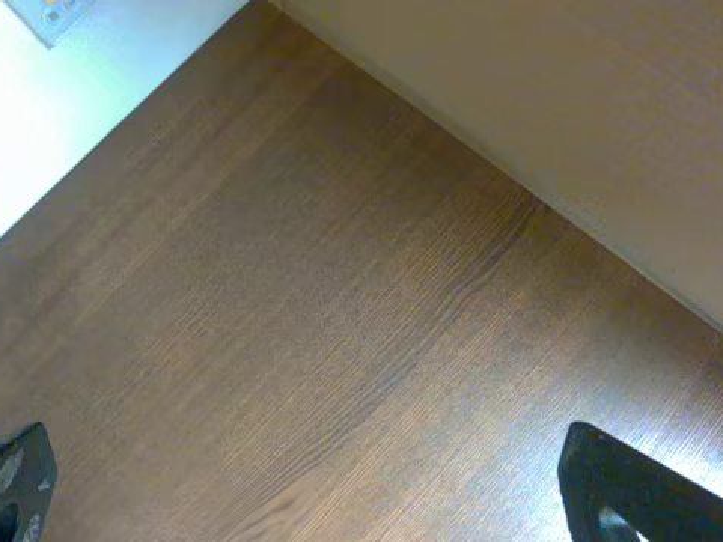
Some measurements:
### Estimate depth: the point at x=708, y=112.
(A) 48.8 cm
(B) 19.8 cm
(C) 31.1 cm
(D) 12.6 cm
C

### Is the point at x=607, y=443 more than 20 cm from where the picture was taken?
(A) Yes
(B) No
B

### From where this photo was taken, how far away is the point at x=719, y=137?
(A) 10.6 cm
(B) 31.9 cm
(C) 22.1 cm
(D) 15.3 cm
B

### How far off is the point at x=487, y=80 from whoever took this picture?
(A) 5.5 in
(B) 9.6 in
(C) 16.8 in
C

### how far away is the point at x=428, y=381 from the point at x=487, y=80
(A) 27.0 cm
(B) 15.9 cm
A

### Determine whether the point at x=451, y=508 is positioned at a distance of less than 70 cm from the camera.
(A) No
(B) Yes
B

